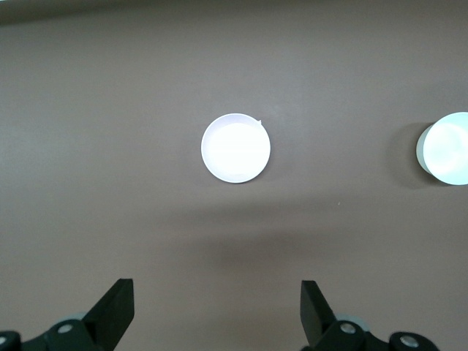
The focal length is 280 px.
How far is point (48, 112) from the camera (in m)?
0.553
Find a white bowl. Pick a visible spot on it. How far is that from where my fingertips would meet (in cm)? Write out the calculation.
Where the fingertips would meet: at (218, 285), depth ≈ 16.4 cm
White bowl: at (236, 140), depth ≈ 53.1 cm
Ahead = object depth - fingertip depth = 53.1 - 16.4 = 36.7 cm
Right of the fingertips ≈ 1.1 cm
Down from the fingertips ≈ -13.3 cm
Total distance = sqrt(ahead^2 + right^2 + down^2) = sqrt(36.7^2 + 1.1^2 + (-13.3)^2) = 39.1 cm
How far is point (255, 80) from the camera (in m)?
0.518
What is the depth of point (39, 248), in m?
0.582
